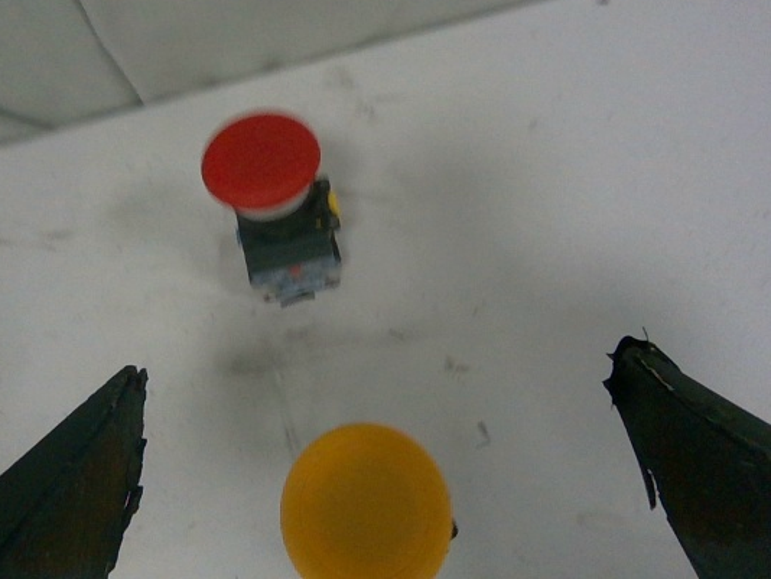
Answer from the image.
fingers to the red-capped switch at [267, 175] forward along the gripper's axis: 3.4 inches
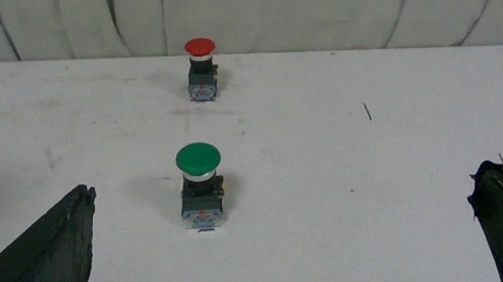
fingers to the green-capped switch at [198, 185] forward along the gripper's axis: 8.5 inches
